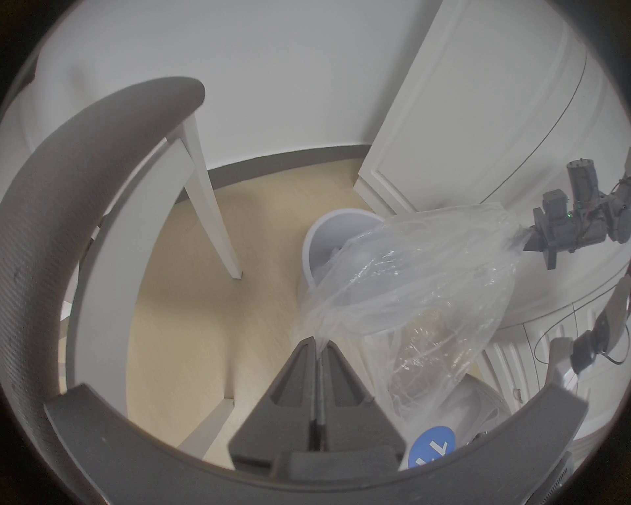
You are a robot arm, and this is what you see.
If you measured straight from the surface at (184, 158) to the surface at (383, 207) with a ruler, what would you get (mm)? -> approx 657 millimeters
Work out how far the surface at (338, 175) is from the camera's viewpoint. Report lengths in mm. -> Its depth is about 759 millimeters.
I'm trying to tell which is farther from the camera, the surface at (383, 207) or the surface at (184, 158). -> The surface at (383, 207), it's more distant.
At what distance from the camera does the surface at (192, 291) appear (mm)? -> Close to 392 millimeters.
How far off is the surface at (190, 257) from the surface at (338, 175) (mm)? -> Somewhere around 693 millimeters.
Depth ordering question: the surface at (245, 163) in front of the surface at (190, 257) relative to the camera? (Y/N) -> N
